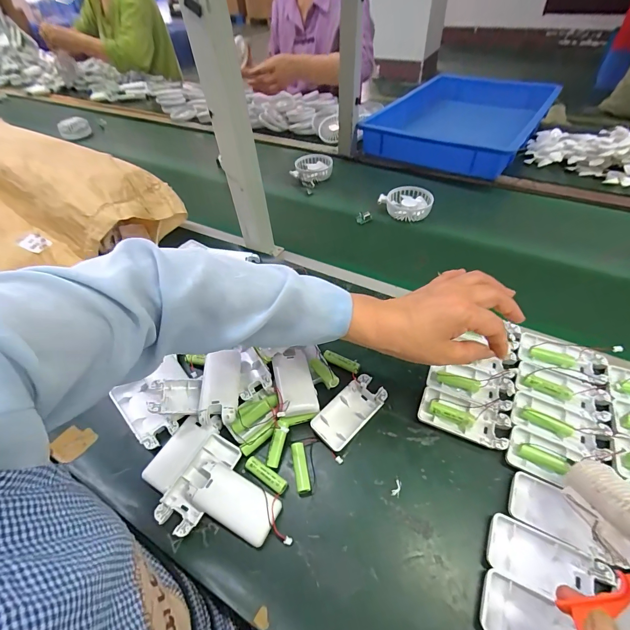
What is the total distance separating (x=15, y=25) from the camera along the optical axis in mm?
1495

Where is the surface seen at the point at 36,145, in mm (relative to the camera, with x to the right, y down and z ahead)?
(-445, -272, 531)

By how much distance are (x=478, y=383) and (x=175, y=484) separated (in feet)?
1.18

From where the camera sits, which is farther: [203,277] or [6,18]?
[6,18]

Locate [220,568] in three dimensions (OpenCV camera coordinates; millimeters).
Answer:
(-89, 238, 312)

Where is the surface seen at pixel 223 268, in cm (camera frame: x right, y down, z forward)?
(-8.2, -4.1, 29.7)

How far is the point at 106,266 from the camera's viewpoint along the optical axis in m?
0.25

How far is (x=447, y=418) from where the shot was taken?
1.247 feet

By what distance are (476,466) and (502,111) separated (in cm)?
110.5

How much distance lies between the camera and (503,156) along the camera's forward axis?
27.43 inches

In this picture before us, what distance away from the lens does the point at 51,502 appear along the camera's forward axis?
0.697 feet

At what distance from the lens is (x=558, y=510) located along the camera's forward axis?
0.33 meters

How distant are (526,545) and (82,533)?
0.36 m

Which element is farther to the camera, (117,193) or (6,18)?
(6,18)

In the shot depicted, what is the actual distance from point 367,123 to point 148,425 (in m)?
0.79

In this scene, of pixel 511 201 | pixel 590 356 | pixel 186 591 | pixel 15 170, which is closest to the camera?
pixel 186 591

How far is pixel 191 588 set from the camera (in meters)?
0.32

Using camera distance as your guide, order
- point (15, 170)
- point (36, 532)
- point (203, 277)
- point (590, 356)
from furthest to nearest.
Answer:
1. point (15, 170)
2. point (590, 356)
3. point (203, 277)
4. point (36, 532)

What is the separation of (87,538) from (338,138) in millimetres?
901

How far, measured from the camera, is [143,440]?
15.17 inches

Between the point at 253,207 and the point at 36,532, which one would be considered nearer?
the point at 36,532

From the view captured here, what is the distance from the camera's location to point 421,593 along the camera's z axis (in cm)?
29.3

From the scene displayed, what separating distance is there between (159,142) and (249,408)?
97.5cm
